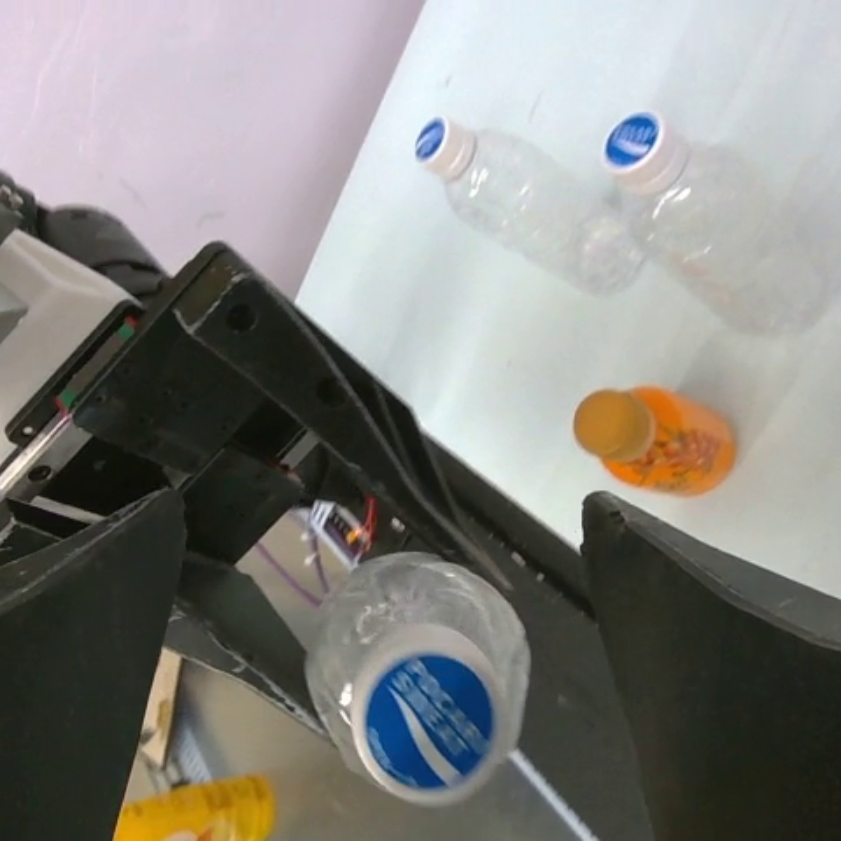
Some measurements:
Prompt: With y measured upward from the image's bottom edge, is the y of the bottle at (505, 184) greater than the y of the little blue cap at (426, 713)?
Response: yes

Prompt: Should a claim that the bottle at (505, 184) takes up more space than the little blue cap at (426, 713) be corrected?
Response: no

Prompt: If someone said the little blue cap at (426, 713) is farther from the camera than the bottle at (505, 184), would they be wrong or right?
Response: wrong

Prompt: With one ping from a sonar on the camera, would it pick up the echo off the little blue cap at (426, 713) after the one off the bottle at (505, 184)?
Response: no

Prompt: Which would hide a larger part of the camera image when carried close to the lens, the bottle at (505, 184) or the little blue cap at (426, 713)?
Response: the bottle

